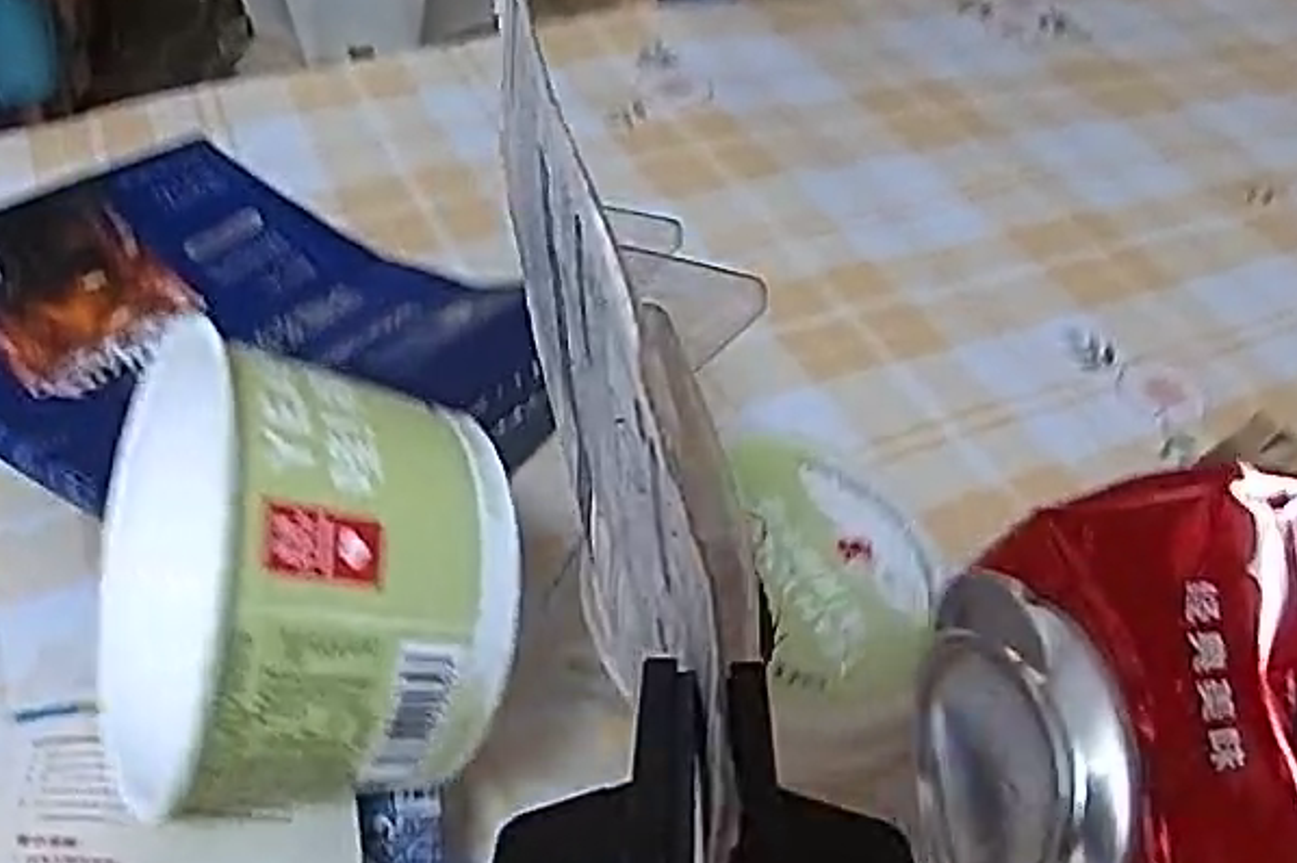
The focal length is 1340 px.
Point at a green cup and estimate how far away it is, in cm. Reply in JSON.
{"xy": [311, 549], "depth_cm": 19.1}
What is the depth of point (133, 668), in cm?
21.3
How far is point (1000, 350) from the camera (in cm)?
41.5
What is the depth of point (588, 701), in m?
0.297
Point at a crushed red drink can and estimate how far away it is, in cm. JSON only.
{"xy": [1131, 822], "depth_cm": 17.6}
